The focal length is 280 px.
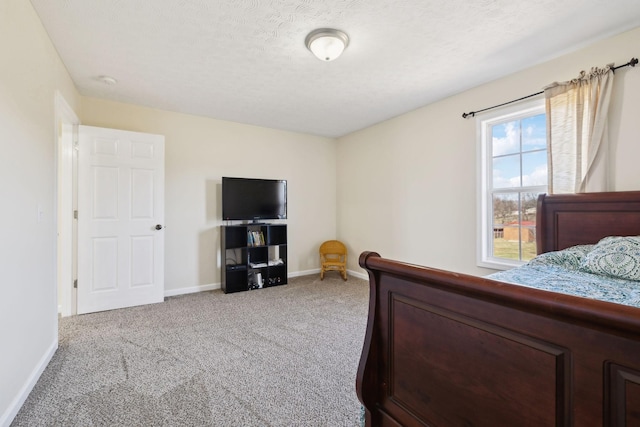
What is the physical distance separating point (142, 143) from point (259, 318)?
8.29ft

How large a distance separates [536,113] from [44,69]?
13.9 ft

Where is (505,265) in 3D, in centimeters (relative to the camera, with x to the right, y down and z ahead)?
(189, 53, 288)

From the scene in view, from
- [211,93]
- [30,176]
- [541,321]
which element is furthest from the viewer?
[211,93]

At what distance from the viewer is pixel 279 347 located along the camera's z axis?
2389mm

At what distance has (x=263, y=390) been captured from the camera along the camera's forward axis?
182 cm

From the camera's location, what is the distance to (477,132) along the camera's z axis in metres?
3.10

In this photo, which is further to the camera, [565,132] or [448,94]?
[448,94]

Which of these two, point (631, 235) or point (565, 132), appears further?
point (565, 132)

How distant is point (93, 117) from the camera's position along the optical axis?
11.2 feet

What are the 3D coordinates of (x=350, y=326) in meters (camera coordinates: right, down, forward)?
(0.30, 1.13, 2.81)

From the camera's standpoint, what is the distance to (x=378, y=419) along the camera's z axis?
1.30 metres

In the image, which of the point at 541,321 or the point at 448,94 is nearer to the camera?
the point at 541,321

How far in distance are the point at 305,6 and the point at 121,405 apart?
109 inches

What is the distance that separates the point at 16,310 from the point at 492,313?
8.23 ft

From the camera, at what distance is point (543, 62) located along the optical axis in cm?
257

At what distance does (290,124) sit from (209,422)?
12.5ft

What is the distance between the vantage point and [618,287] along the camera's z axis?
155 centimetres

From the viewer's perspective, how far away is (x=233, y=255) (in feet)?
13.8

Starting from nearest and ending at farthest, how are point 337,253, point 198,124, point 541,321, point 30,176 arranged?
1. point 541,321
2. point 30,176
3. point 198,124
4. point 337,253

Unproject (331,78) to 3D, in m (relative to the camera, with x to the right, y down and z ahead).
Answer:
(0.12, -1.39, 2.90)

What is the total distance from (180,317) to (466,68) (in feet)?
12.7

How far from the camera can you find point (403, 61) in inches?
101
